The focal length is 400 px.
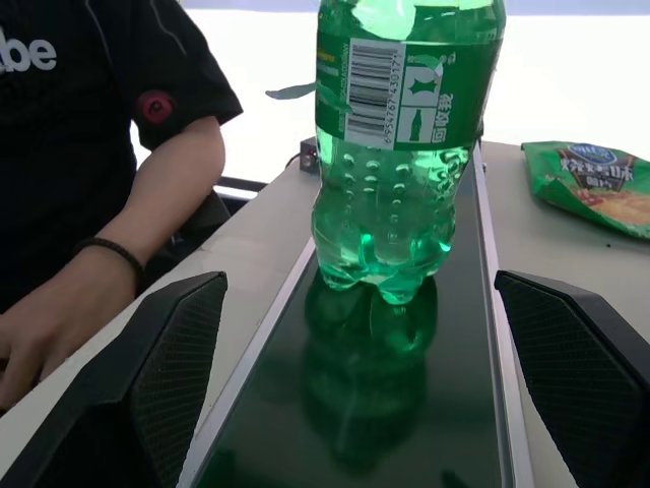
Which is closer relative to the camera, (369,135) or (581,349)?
(581,349)

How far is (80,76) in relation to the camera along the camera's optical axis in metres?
0.429

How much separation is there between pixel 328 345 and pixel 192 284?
0.262 ft

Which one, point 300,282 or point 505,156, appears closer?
point 300,282

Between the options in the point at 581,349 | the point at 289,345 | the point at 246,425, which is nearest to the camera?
the point at 581,349

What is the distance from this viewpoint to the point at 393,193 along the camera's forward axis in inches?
5.80

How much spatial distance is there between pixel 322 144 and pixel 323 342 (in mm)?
75

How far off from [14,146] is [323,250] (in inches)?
15.18

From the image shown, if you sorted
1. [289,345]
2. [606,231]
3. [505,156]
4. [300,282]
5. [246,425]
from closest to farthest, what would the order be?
[246,425]
[289,345]
[300,282]
[606,231]
[505,156]

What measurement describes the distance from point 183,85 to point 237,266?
0.981 ft

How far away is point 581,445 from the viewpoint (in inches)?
2.74

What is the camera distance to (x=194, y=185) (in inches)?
18.67

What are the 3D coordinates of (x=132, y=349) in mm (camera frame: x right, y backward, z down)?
(-31, -64, 16)

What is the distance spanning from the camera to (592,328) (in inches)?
2.66

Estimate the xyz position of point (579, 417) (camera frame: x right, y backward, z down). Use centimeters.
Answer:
(4.5, -7.0, 3.0)

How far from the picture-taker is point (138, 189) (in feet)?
1.472

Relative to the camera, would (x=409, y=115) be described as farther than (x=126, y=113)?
No

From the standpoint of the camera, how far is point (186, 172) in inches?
18.63

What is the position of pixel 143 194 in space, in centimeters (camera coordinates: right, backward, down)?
(-20.1, -44.3, -5.7)

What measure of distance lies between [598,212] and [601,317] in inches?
12.66

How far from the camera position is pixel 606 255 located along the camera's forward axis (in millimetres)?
322

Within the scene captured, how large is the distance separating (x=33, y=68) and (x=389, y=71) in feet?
1.409

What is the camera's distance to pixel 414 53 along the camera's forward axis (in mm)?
115
